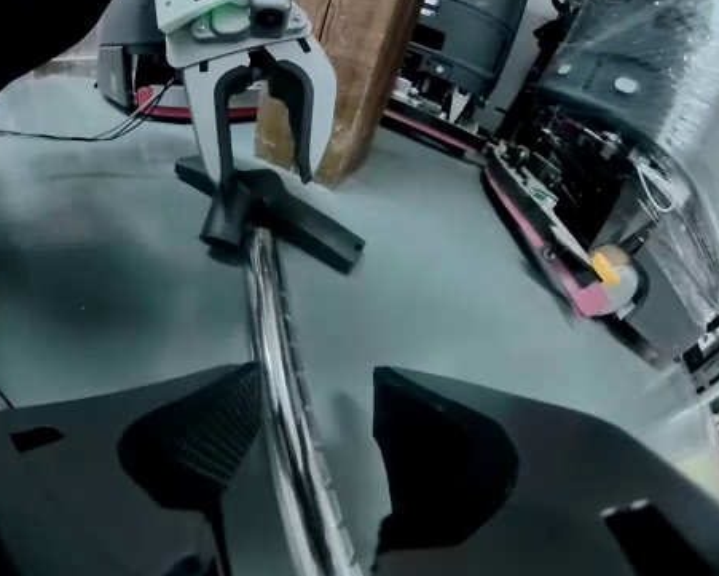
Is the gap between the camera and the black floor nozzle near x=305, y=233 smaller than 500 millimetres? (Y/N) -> Y
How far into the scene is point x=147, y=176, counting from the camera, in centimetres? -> 22.3 centimetres
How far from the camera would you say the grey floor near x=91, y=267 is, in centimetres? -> 14.0 centimetres
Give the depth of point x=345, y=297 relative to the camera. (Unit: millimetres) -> 236 millimetres
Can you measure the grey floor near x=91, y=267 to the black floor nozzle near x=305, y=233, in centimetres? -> 21.5 centimetres
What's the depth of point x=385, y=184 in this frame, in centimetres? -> 41.8 centimetres
